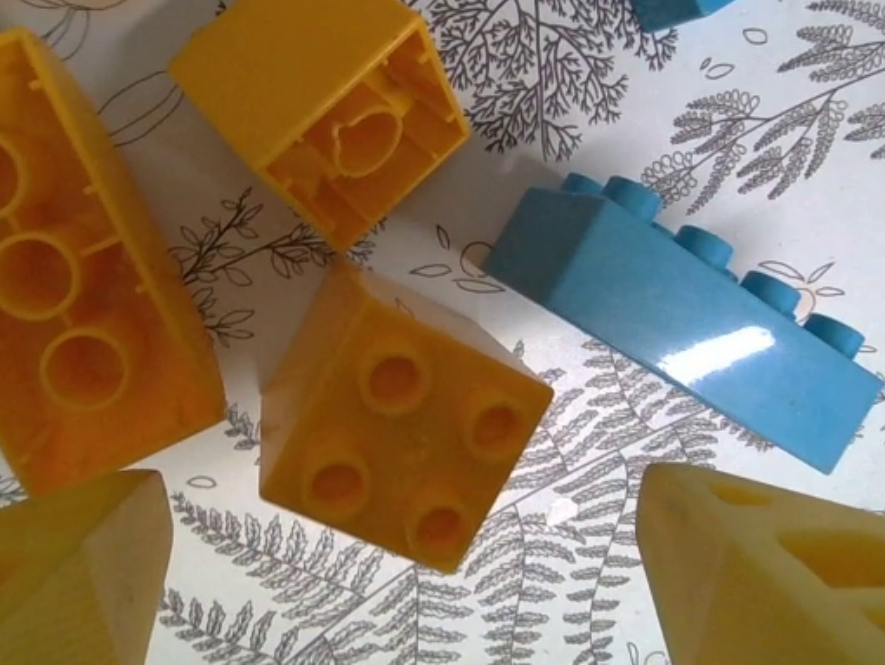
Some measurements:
3D dist the square studded orange brick seen at (403, 431) to the hollow-side-up orange brick seen at (325, 92)	47 mm
the long blue brick seen at (689, 318) to the long orange brick seen at (30, 266) straight line	102 mm
the long blue brick seen at (689, 318) real width	24 mm
the long blue brick seen at (689, 318) depth from viewpoint	106 mm
true length of the long blue brick seen at (689, 318)	69 mm
